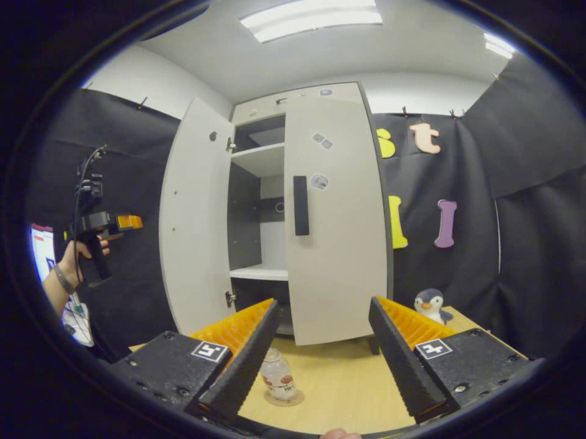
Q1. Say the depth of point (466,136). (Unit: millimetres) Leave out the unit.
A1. 769

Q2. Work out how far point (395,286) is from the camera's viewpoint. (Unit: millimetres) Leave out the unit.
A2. 910

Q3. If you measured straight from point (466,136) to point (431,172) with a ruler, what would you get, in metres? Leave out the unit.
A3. 0.448

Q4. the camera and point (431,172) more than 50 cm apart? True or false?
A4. True

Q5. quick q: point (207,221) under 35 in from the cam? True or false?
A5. True

